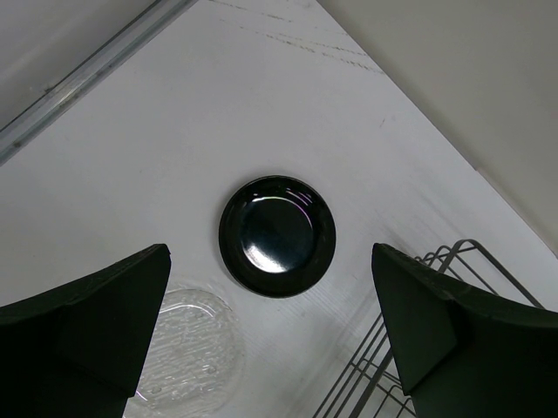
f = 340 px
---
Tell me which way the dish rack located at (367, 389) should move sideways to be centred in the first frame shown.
Left.
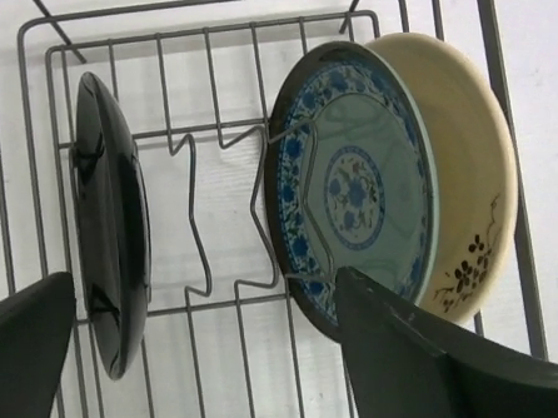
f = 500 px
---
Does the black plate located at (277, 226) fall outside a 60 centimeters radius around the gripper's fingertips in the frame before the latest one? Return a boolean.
False
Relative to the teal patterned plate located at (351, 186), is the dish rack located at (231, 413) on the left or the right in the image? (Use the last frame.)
Left.
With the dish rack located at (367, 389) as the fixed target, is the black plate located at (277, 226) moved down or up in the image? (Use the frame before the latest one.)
Down.
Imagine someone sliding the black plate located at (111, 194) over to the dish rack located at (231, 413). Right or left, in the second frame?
Right.
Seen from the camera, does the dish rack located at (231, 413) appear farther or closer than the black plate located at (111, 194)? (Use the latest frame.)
Farther.
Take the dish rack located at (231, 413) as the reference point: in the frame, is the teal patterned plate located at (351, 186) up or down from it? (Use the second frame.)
Up.
